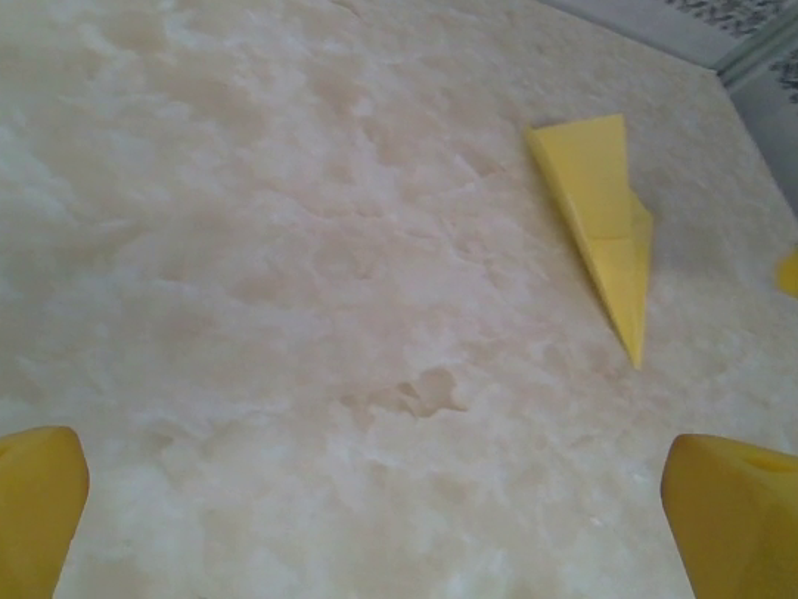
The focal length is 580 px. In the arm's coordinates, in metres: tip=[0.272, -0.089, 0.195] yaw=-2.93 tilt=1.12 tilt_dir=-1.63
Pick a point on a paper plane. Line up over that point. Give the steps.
Paper plane: at (580, 155)
Going straight down, the gripper lands at: (148, 561)
Gap right in the picture ≈ 0.252 m
Gap up in the picture ≈ 0.287 m
Picture right, in the arm's axes = (cos(yaw), sin(yaw)) = (cos(-2.93), sin(-2.93)) = (-0.978, -0.210)
Picture up, in the arm's axes = (-sin(yaw), cos(yaw)) = (0.210, -0.978)
Move = gap right × picture right + gap up × picture up = 0.252 × (-0.978, -0.210) + 0.287 × (0.210, -0.978) = (-0.186, -0.334) m
New position = tip + move = (0.272, -0.089) + (-0.186, -0.334) = (0.086, -0.423) m
Length of the move = √((-0.186)² + (-0.334)²) = 0.382 m
Lined up to begin with (within 0.02 m)? 0.382 ≥ 0.02, so no
